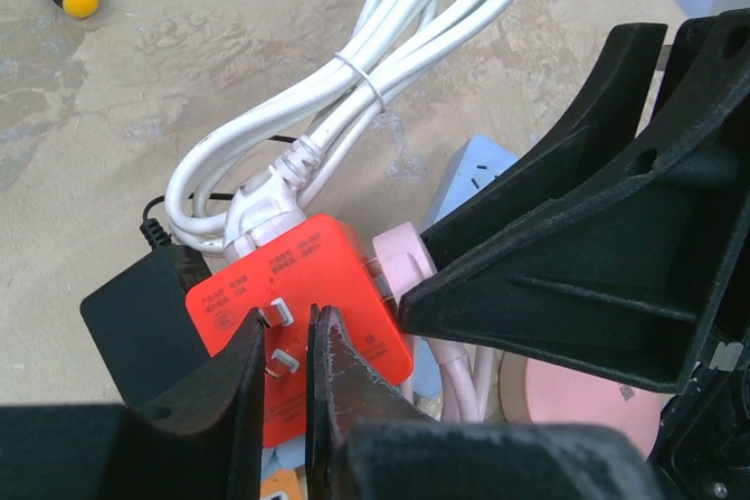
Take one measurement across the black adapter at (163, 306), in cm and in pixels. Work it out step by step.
Actual size ≈ 5.4 cm
Edges: (110, 373), (202, 257)
Size in pixels = √((202 − 110)² + (373 − 257)²) = 148 px
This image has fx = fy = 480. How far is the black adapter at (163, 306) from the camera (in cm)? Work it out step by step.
Distance = focal length × actual size ÷ size in pixels = 480 × 5.4 ÷ 148 = 17.5 cm
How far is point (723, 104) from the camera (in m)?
0.110
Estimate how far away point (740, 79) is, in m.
0.108
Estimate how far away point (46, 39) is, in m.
0.292
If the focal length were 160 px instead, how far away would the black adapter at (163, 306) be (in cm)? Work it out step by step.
Distance = focal length × actual size ÷ size in pixels = 160 × 5.4 ÷ 148 = 5.8 cm
